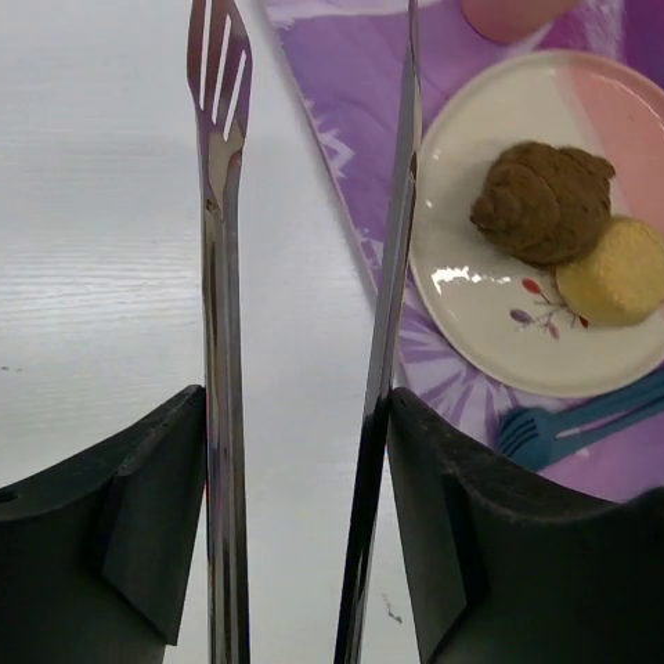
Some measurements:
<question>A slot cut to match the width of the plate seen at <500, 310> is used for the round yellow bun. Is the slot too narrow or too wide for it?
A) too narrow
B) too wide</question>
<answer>B)</answer>
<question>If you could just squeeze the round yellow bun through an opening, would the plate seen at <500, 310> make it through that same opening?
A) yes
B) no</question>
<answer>B)</answer>
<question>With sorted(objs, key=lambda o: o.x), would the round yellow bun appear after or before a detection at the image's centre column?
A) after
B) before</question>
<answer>A)</answer>
